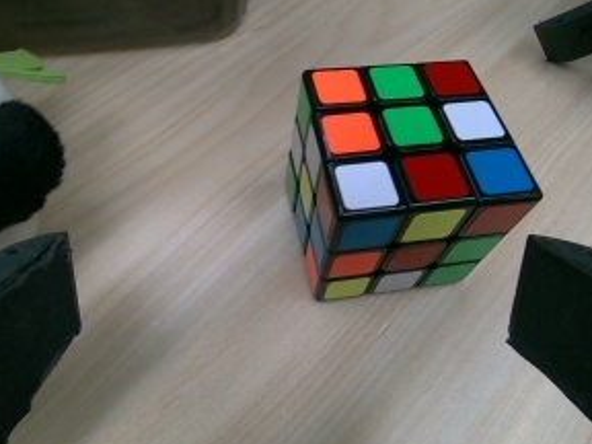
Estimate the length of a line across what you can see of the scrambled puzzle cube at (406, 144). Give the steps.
Physical size ≈ 7.4 cm
Edges: (396, 66), (426, 284)
Size in the image = √((426 - 396)² + (284 - 66)²) = 220 px
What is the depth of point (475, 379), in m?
0.15
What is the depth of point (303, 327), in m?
0.16
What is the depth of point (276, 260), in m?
0.17
